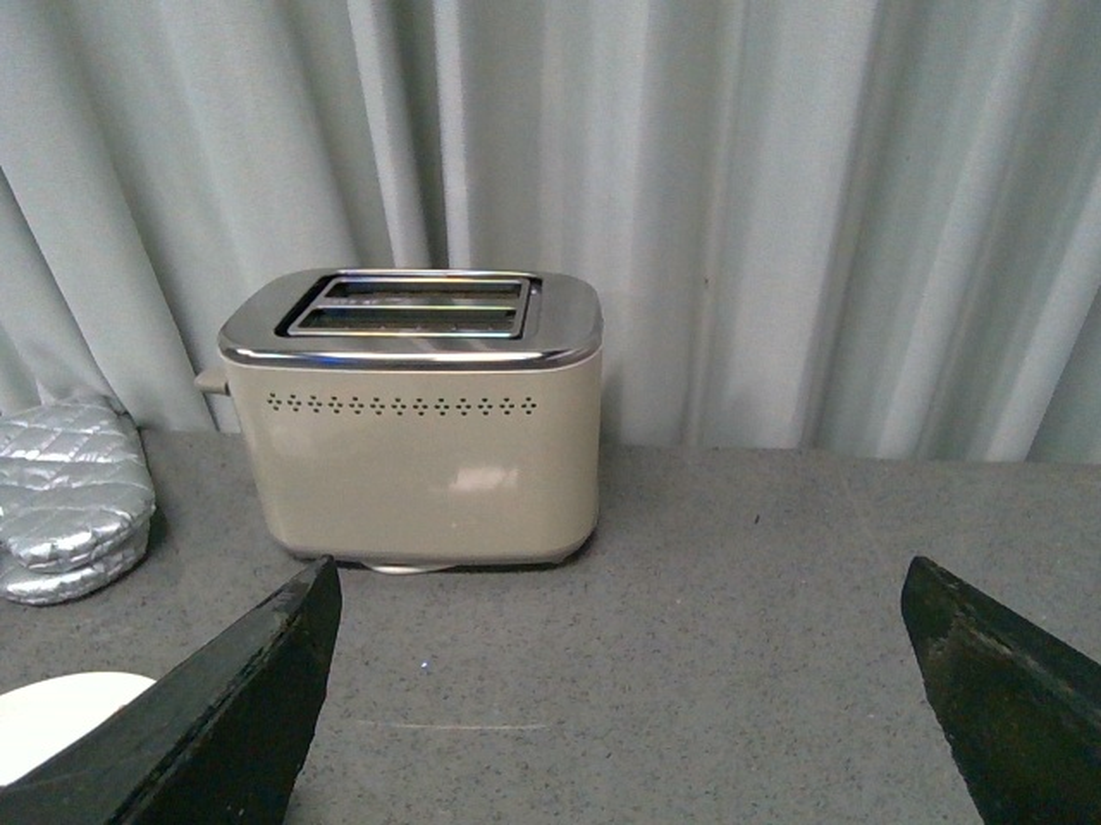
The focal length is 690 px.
Please work out how wide the toaster at (418,404) is. Roughly is fine. Don't use digits. Answer: twenty-four centimetres
